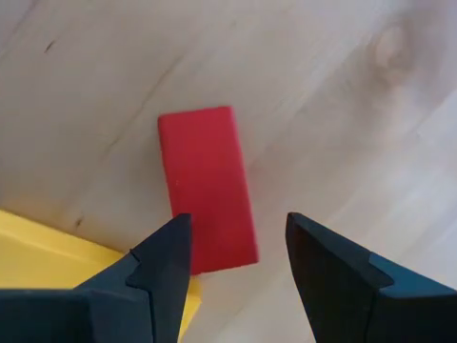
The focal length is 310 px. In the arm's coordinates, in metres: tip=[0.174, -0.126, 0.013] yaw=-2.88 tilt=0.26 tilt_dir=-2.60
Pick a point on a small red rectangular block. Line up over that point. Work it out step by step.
Small red rectangular block: at (208, 187)
Spot straight below the gripper: (221, 211)
Gap right in the picture ≈ -0.006 m
Gap up in the picture ≈ 0.010 m
Picture right, in the arm's axes = (cos(yaw), sin(yaw)) = (cos(-2.88), sin(-2.88)) = (-0.966, -0.259)
Picture up, in the arm's axes = (-sin(yaw), cos(yaw)) = (0.259, -0.966)
Move = gap right × picture right + gap up × picture up = -0.006 × (-0.966, -0.259) + 0.010 × (0.259, -0.966) = (0.008, -0.008) m
Goal = tip + move = (0.174, -0.126) + (0.008, -0.008) = (0.182, -0.134) m
Distance to move = √(0.008² + (-0.008)²) = 0.011 m
Already lined up (within 0.02 m)? 0.011 < 0.02, so yes
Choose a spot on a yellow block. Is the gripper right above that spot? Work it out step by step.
Yellow block: at (23, 257)
Spot straight below the gripper: (221, 211)
Gap right in the picture ≈ -0.081 m
Gap up in the picture ≈ -0.019 m
Picture right, in the arm's axes = (cos(yaw), sin(yaw)) = (cos(-2.88), sin(-2.88)) = (-0.966, -0.259)
Picture up, in the arm's axes = (-sin(yaw), cos(yaw)) = (0.259, -0.966)
Move = gap right × picture right + gap up × picture up = -0.081 × (-0.966, -0.259) + (-0.019) × (0.259, -0.966) = (0.073, 0.039) m
Goal = tip + move = (0.174, -0.126) + (0.073, 0.039) = (0.247, -0.087) m
Distance to move = √(0.073² + 0.039²) = 0.083 m
Lined up (within 0.02 m)? 0.083 ≥ 0.02, so no
